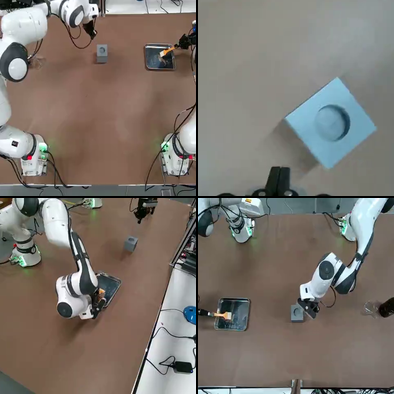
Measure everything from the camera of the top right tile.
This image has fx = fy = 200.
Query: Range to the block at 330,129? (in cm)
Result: around 28.5 centimetres
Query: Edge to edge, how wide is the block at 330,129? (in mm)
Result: around 93 millimetres
